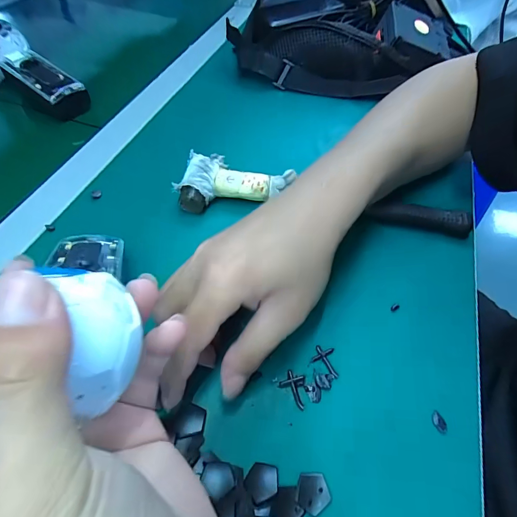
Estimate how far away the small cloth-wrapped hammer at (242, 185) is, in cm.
30.9
